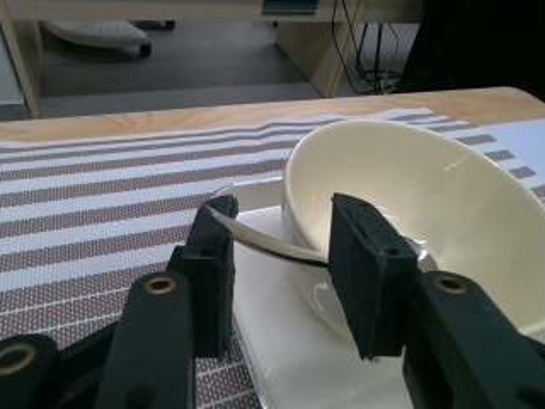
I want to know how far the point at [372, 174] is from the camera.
20.8 cm
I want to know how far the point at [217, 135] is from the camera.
30.2 cm
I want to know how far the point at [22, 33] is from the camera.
111.4 cm
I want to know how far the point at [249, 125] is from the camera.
33.0 cm
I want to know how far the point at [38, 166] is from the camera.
22.8 cm
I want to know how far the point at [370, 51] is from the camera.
164.2 cm
